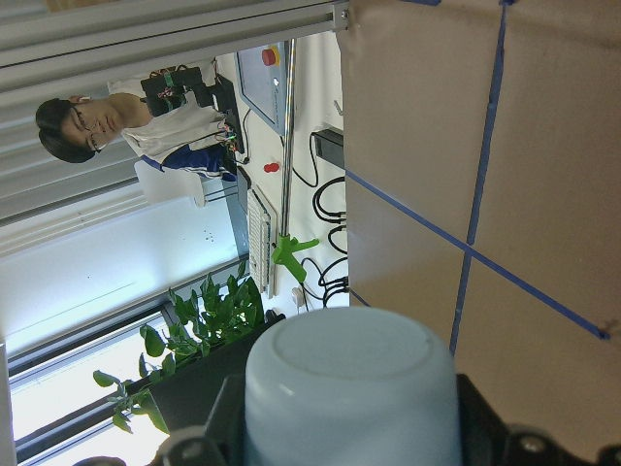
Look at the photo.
Give the depth of the point at [239, 385] relative to the camera. Answer in millimeters. Answer in JSON. Answer: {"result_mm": 145}
In terms of depth, which comes first from the camera: the point at [225, 430] or the point at [351, 108]? Answer in JSON. Answer: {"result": "point at [225, 430]"}
how far between the point at [225, 430] and the point at [286, 308]
Answer in millimeters. Answer in JSON. Answer: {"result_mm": 1347}
What is the range offset of the point at [382, 124] behind the point at [459, 185]? Answer in millimeters. Answer in JSON. Answer: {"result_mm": 75}
Out of the point at [499, 427] and the point at [286, 308], which one is the farther away? Answer in JSON. Answer: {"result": "point at [286, 308]"}
